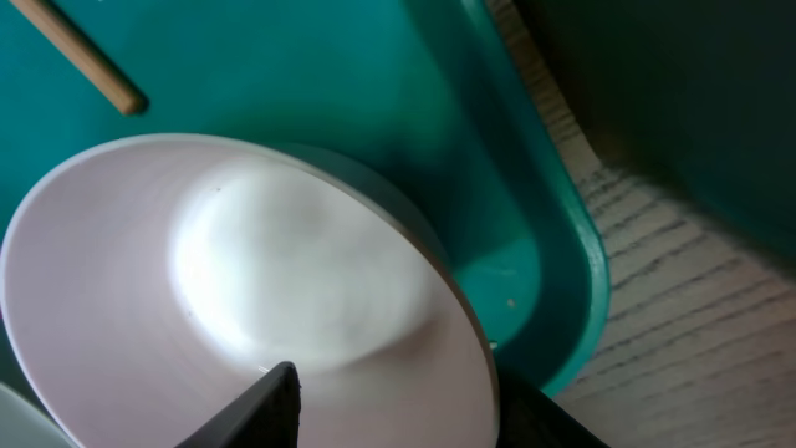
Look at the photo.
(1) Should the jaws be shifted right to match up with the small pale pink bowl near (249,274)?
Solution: No
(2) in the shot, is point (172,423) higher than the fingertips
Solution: No
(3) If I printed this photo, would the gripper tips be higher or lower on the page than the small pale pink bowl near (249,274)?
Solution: Lower
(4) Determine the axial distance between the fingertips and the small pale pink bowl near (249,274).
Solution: 4 centimetres
